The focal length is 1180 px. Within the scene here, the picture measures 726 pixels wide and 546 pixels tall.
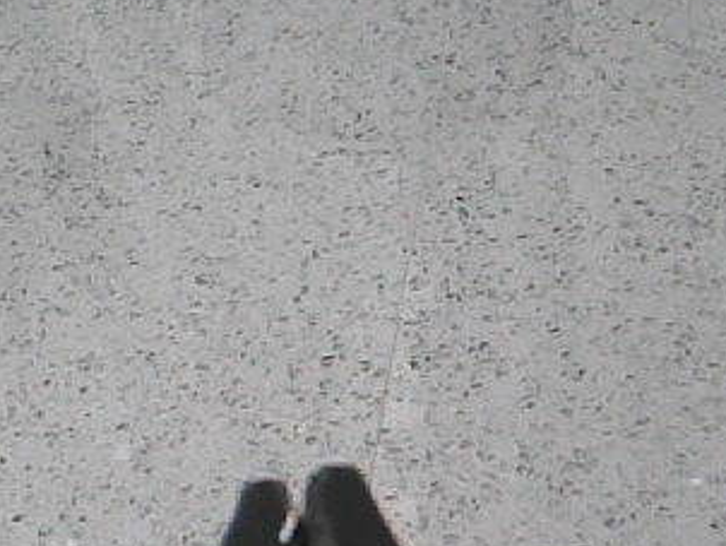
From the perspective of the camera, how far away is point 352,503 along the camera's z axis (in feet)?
0.346

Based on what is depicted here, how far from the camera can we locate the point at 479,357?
0.300m

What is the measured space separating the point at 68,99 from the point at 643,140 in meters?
0.181

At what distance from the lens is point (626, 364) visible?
11.66 inches

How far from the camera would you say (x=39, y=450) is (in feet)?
0.947

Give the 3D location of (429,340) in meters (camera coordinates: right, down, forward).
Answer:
(0.017, 0.017, 0.305)

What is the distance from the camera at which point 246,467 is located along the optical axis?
0.926 feet

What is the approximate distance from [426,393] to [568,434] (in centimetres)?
3.5

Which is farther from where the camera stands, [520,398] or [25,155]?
[25,155]

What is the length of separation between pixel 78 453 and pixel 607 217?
0.508 feet

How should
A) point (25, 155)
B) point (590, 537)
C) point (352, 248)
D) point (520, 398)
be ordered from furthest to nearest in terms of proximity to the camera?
point (25, 155), point (352, 248), point (520, 398), point (590, 537)

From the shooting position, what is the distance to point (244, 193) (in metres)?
0.346

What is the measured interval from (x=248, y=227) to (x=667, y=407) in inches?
4.88

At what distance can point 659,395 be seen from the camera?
0.950 feet

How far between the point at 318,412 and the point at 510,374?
1.91 inches

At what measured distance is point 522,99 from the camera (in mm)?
366

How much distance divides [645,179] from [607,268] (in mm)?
36

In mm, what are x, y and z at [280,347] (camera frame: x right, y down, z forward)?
(-22, 19, 306)

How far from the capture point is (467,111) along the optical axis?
0.364 meters

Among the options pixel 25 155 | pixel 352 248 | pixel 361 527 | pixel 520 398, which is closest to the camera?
pixel 361 527

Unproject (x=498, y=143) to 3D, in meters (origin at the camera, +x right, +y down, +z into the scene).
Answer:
(0.040, -0.039, 0.353)

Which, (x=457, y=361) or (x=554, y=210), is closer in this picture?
(x=457, y=361)

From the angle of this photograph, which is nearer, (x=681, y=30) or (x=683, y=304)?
(x=683, y=304)
